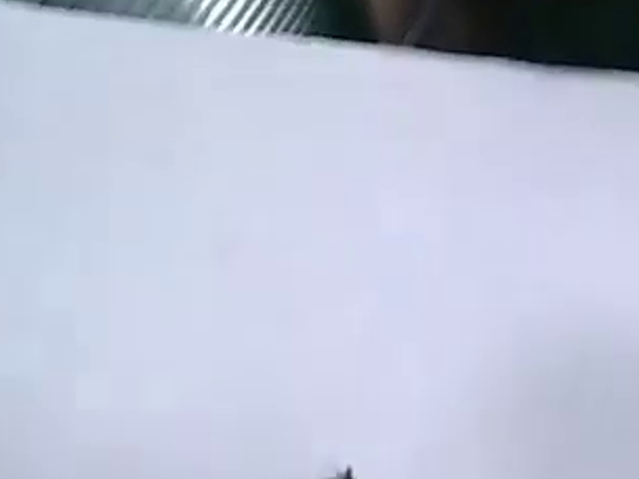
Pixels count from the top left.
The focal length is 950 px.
What's the camera's distance to point [26, 51]? Answer: Approximately 0.459 metres.
i need the depth for point [74, 421] Answer: Approximately 0.347 metres.
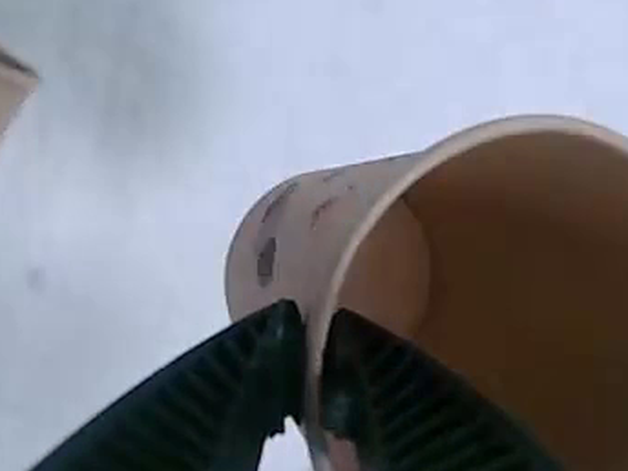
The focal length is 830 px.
What's the camera's distance to point [258, 101]? Answer: Approximately 0.299 metres.
i need the depth for point [64, 99] Answer: Approximately 0.277 metres.
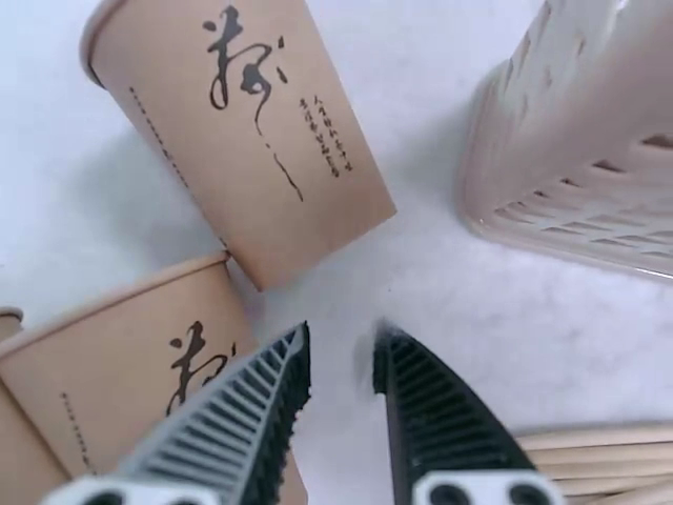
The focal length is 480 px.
What's the camera's distance to point [21, 402]? Answer: Approximately 0.121 metres.
i need the depth for point [625, 358] Answer: Approximately 0.174 metres.
